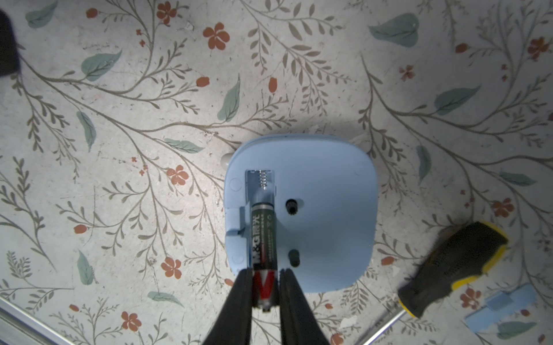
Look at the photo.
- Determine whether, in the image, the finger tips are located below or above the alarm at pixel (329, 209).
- In the image, the finger tips are below the alarm at pixel (329, 209).
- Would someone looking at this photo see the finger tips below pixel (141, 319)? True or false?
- False.
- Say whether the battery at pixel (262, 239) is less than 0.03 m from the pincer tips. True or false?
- true
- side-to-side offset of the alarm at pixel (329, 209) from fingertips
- About 0.034 m to the right, I think.
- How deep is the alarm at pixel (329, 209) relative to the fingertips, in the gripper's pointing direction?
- Approx. 0.027 m.
